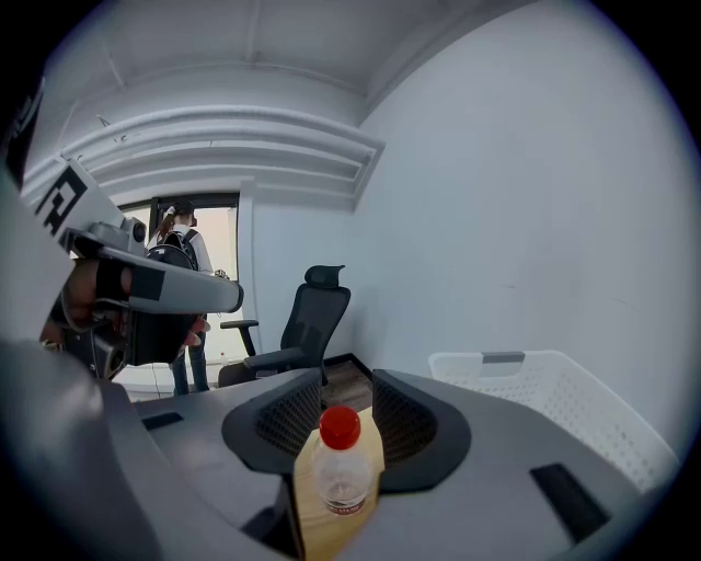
So how far away from us is the spot at (403, 248) in this picture? Roughly is fine. Write numbers in words.
Answer:
One hundred two centimetres.
How far away from the viewer does the spot at (371, 313) sit? Roughly is fine. Write numbers in words.
Answer:
One hundred thirty-eight centimetres.
What distance separates the spot at (321, 312) from the spot at (434, 375)? Roughly is fine. Write numbers in words.
Answer:
Eighty-nine centimetres.
Identify whichever of the spot at (246, 221) and the spot at (236, 376) lies farther from the camera.
Answer:
The spot at (246, 221).
Work out how far the spot at (371, 313) is from the spot at (246, 221). Roughly is fine. Write numbers in words.
Answer:
One hundred twenty-seven centimetres.
Farther one, the spot at (434, 375) or the spot at (321, 312)?
Answer:
The spot at (321, 312).
Distance of the spot at (318, 353) from the lens? Roughly is fine. Write numbers in words.
Answer:
Ninety-two centimetres.
